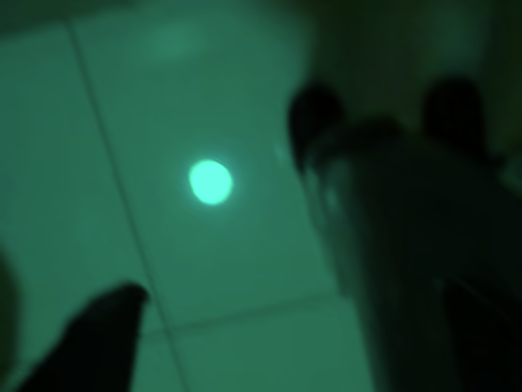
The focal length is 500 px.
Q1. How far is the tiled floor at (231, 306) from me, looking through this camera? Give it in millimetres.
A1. around 654 millimeters

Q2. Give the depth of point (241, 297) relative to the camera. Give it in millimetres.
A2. around 653 millimeters

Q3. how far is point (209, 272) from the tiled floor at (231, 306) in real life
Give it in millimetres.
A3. around 55 millimeters

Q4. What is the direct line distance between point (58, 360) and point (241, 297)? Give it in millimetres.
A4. around 584 millimeters

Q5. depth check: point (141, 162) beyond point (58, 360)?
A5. yes

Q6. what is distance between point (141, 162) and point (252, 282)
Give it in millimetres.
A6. around 207 millimeters

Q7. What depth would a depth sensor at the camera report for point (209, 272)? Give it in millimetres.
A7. around 650 millimeters

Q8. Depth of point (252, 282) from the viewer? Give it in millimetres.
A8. around 651 millimeters

